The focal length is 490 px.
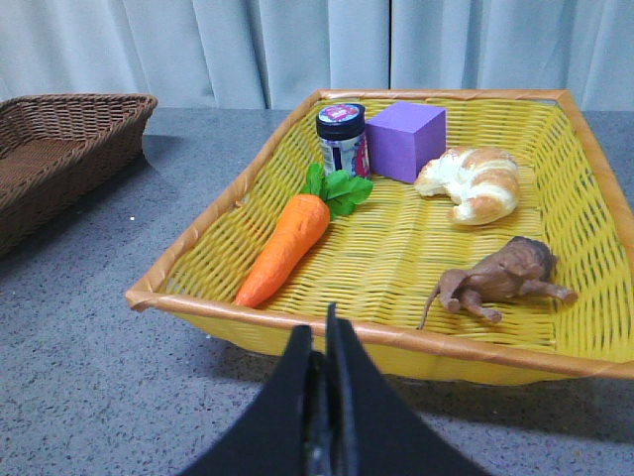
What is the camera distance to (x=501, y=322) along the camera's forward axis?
1.095ft

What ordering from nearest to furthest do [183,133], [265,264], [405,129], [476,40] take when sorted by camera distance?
[265,264] < [405,129] < [476,40] < [183,133]

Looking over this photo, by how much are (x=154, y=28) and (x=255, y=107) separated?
18.8cm

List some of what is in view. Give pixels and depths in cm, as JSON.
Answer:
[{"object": "yellow basket", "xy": [372, 271], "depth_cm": 39.5}]

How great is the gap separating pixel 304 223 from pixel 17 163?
450 millimetres

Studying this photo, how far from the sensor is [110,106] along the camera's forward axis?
25.84 inches

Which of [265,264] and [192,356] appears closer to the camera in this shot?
[192,356]

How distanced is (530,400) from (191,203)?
375mm

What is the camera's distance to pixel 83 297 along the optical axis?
16.04 inches

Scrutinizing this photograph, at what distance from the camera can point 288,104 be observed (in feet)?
2.528

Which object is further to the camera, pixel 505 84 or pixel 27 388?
pixel 505 84

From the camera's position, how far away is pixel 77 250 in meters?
0.468

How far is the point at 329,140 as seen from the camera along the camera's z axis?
18.53 inches

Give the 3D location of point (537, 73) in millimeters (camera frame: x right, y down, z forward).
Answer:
(301, -205, 663)

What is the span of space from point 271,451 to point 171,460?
247 millimetres

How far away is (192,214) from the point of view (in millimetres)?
508

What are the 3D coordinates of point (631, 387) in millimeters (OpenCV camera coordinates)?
(191, 97, 296)

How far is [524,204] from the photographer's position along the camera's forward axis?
18.07 inches
